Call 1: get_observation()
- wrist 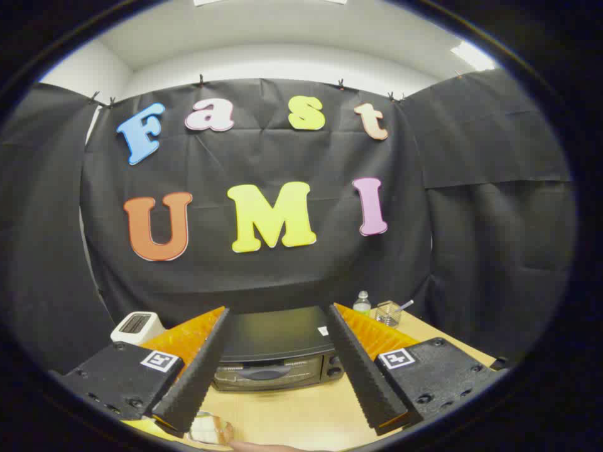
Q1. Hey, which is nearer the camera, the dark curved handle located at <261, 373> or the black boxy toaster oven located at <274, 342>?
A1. Looks like the dark curved handle.

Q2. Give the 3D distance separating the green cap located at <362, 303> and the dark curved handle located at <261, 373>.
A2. About 0.397 m apart.

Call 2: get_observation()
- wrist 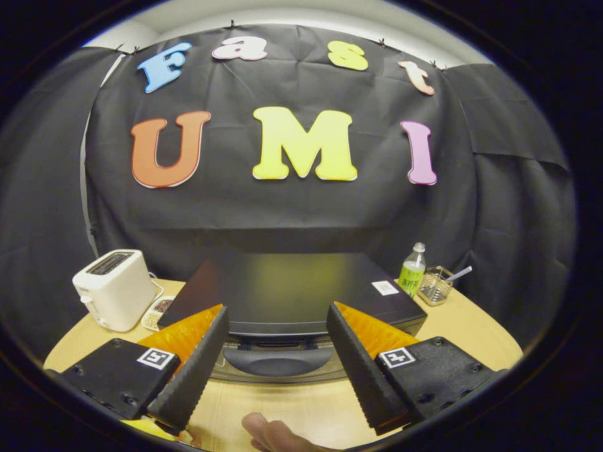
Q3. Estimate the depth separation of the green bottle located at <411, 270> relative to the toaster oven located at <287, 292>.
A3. 0.166 m, approximately.

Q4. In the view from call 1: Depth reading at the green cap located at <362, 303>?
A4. 0.586 m or so.

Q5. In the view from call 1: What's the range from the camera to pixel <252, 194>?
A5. Pixel <252, 194> sits about 0.818 m away.

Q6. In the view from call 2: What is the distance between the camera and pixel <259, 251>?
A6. 0.626 m or so.

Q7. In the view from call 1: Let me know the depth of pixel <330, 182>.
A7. That's 0.923 m.

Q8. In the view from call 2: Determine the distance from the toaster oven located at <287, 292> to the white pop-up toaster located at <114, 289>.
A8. Approximately 0.359 m.

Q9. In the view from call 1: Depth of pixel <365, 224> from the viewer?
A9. About 0.907 m from the camera.

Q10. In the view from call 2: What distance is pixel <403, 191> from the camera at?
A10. It's about 0.679 m away.

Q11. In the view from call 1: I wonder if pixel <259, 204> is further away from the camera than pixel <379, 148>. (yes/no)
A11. No

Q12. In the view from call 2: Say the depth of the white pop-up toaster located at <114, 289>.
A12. That's 0.264 m.

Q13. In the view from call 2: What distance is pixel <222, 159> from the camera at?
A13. About 0.577 m from the camera.

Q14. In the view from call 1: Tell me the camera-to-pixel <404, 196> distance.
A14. I'd estimate 1.018 m.

